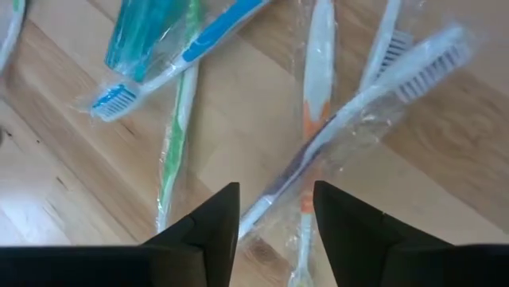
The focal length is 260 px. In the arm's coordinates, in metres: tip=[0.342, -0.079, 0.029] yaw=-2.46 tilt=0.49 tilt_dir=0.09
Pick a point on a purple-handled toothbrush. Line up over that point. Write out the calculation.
Purple-handled toothbrush: pixel (286, 179)
Spot straight below the gripper: (292, 182)
Error right in the picture ≈ -0.003 m
Error up in the picture ≈ 0.001 m
Picture right, in the arm's axes = (cos(yaw), sin(yaw)) = (cos(-2.46), sin(-2.46)) = (-0.777, -0.630)
Picture up, in the arm's axes = (-sin(yaw), cos(yaw)) = (0.630, -0.777)
Move = error right · picture right + error up · picture up = -0.003 · (-0.777, -0.630) + 0.001 · (0.630, -0.777) = (0.003, 0.001) m
New position = tip + move = (0.342, -0.079) + (0.003, 0.001) = (0.345, -0.078) m
Distance to move = √(0.003² + 0.001²) = 0.003 m
Lined up before moving (within 0.02 m)? 0.003 < 0.02, so yes
